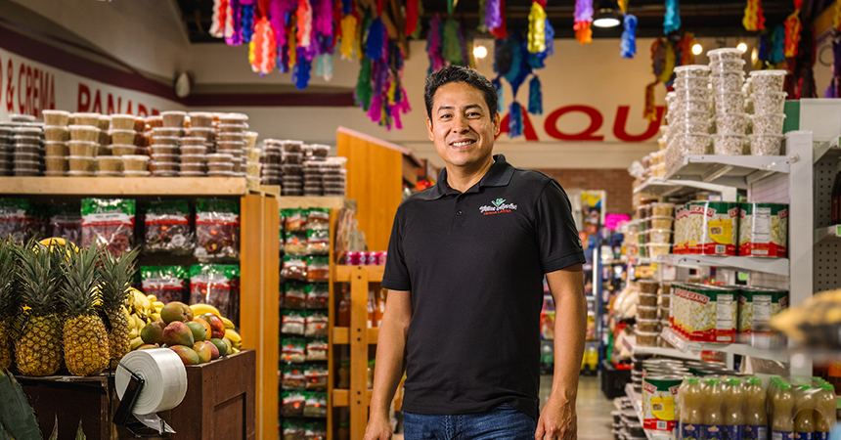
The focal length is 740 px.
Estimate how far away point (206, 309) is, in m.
3.167
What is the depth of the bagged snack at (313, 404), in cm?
525.8
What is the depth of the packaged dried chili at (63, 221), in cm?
392.6
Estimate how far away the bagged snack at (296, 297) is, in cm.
527.3
